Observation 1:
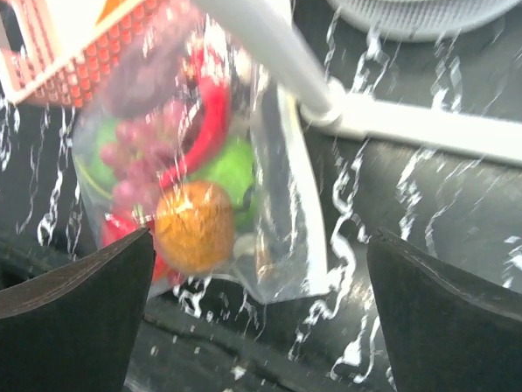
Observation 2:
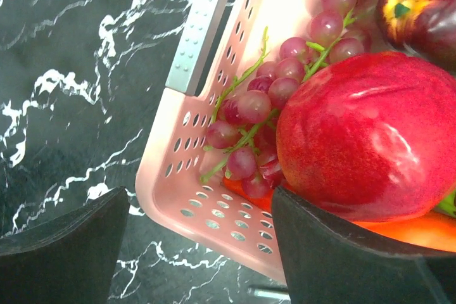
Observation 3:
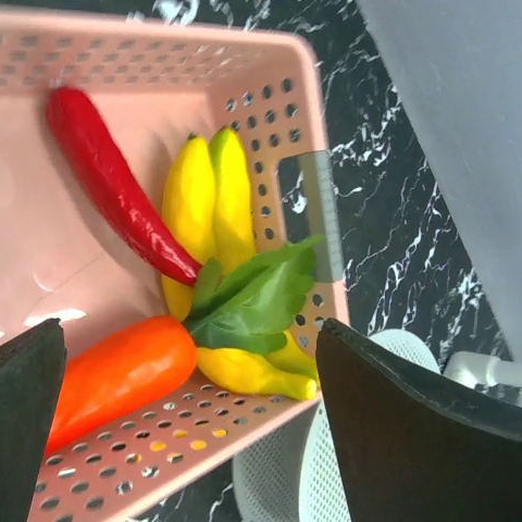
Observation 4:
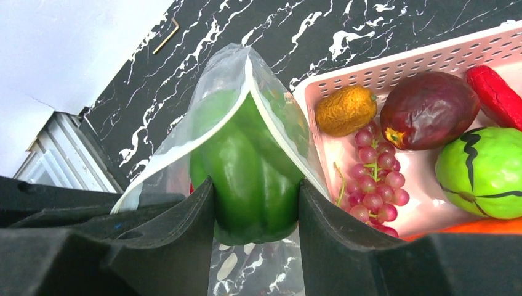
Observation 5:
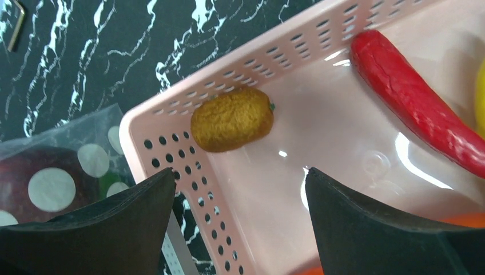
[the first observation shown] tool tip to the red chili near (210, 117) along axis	14 centimeters
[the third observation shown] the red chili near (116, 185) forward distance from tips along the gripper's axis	11 centimeters
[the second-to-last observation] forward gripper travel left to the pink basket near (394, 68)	14 centimeters
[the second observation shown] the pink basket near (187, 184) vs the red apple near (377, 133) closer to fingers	the pink basket
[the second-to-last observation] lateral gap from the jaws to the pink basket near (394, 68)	13 centimeters to the right
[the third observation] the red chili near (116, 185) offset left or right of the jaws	4 centimeters to the left
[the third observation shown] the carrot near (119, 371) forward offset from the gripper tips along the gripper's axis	3 centimeters
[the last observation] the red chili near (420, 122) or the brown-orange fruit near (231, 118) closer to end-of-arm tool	the brown-orange fruit
